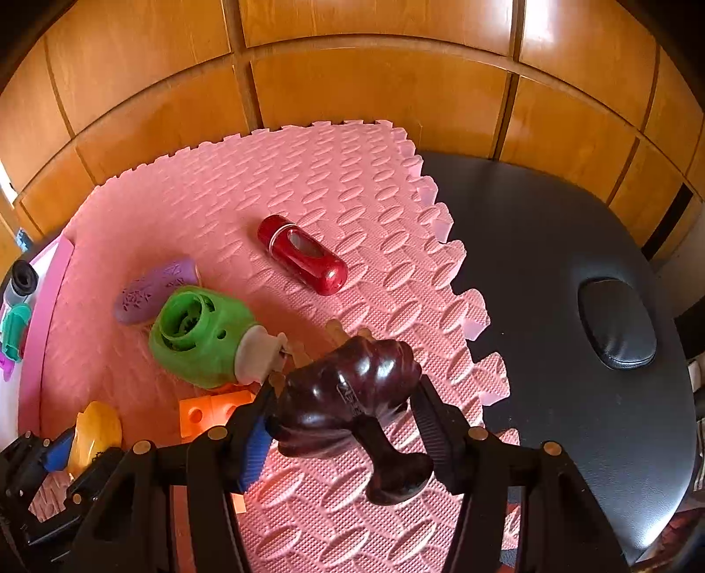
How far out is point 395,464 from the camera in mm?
70

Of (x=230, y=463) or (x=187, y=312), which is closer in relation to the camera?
(x=230, y=463)

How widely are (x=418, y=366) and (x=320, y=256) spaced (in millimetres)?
86

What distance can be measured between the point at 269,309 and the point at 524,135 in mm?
469

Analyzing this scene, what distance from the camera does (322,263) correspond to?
5.96 inches

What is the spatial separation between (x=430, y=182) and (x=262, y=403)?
23.7 cm

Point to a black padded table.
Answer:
(551, 287)

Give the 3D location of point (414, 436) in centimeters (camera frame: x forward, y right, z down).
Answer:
(12.0, 3.3, 6.4)

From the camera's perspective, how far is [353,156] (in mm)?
261

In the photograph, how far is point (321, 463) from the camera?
0.11 metres

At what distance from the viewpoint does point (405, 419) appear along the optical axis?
4.93 inches

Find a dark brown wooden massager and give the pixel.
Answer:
(366, 375)

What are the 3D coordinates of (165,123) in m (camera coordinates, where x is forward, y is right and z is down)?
(0.281, -0.289, -0.292)

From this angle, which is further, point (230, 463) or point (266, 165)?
point (266, 165)

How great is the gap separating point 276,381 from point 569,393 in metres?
0.20

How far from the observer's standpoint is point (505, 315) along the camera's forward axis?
170mm

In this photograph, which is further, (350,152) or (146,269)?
(350,152)

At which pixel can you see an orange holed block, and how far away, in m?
(212,410), 0.109 m

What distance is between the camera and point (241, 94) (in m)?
0.28

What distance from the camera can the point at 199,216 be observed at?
0.718 feet
